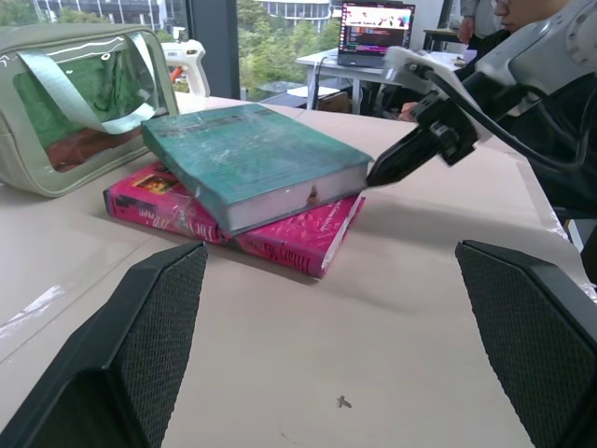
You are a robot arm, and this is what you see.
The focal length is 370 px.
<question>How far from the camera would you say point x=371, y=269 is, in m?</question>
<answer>0.31</answer>
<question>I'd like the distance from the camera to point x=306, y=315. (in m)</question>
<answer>0.26</answer>
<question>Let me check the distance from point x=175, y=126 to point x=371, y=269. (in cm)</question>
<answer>29</answer>
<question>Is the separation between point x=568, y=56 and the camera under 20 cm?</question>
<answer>nope</answer>
